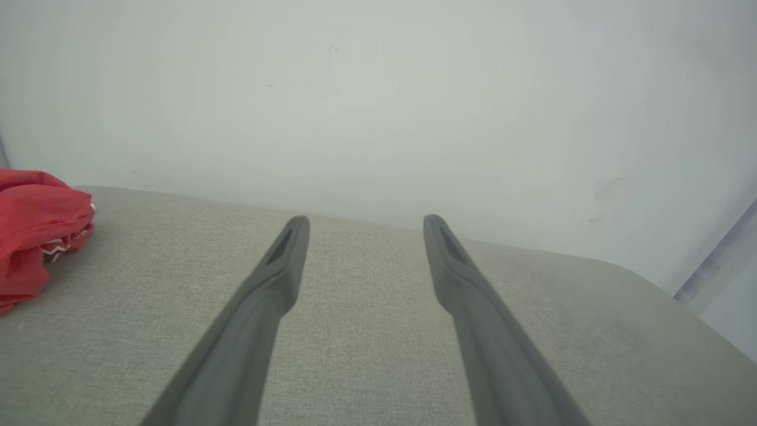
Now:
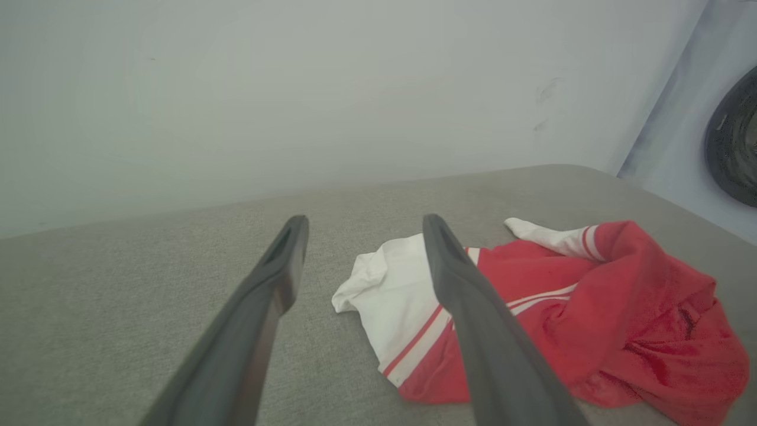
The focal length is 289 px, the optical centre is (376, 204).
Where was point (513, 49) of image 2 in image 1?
[578, 143]
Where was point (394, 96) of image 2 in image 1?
[455, 159]
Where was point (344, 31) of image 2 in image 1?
[426, 97]
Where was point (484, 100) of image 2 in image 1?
[540, 182]
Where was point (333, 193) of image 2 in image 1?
[378, 226]
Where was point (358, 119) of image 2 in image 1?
[417, 170]
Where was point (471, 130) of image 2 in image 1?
[521, 206]
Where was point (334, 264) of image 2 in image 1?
[362, 282]
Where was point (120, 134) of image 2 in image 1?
[230, 134]
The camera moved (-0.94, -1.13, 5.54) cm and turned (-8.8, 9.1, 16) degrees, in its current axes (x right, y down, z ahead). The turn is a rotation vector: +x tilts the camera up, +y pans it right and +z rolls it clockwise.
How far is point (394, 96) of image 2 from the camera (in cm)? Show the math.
Same point in image 1: (455, 159)
Lens distortion: small
Corrected for the turn = (455, 159) rotated by (8.8, -9.1, -16) degrees = (388, 100)
Parallax in x = 388 - 394 = -6 px, too small to triangulate
Depth by eye ~ 57.8 cm
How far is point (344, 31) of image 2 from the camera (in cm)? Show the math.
Same point in image 1: (426, 97)
Lens distortion: small
Corrected for the turn = (426, 97) rotated by (8.8, -9.1, -16) degrees = (342, 40)
Parallax in y = 40 - 31 = 9 px, too small to triangulate
Depth by eye ~ 48.6 cm
